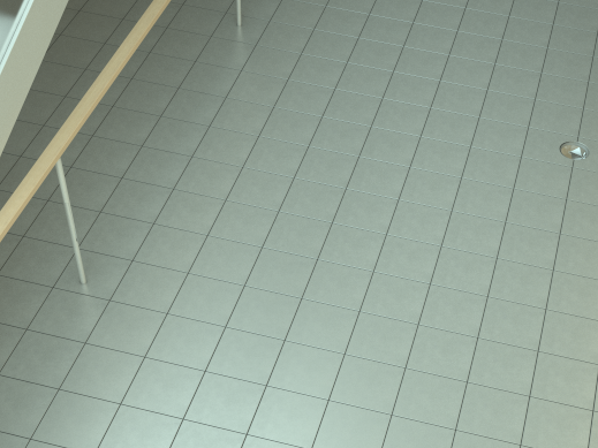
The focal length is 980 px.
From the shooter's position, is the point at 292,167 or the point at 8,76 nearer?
the point at 8,76

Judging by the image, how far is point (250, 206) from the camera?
19.4 feet

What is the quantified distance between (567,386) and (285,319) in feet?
4.96

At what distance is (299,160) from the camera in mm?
6252

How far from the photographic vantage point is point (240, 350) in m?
5.04

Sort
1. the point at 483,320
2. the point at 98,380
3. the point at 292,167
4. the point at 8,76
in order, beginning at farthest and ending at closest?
the point at 292,167
the point at 483,320
the point at 98,380
the point at 8,76

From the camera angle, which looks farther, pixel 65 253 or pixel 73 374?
pixel 65 253

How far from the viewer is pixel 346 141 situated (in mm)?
6412

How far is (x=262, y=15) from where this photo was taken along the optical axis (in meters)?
7.49

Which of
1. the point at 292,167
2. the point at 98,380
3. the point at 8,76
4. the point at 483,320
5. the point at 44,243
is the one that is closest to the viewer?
the point at 8,76

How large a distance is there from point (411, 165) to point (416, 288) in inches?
42.5

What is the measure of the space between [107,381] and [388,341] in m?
1.45

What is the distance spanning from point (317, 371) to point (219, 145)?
1924 mm

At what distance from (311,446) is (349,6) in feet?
13.1

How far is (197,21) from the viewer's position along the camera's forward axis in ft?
24.3

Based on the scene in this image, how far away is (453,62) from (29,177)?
3.46 metres

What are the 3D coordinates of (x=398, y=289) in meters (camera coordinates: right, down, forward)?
(0.54, 0.36, 5.41)

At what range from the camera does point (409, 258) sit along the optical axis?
18.4 feet

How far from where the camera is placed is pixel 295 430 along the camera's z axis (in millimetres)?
4655

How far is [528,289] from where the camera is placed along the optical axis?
5436 millimetres

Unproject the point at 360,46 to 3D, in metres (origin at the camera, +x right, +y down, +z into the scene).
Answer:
(0.43, -1.18, 7.23)

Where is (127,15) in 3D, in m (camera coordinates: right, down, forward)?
(-1.19, -1.40, 7.43)
